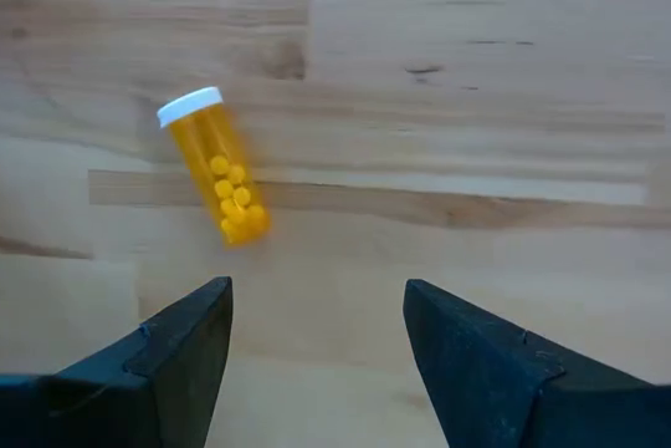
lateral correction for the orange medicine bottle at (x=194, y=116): left
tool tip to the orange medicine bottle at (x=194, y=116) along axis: 7.4 centimetres
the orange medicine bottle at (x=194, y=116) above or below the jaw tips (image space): above
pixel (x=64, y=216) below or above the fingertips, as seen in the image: above
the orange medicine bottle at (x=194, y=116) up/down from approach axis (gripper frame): up: 4.2 centimetres
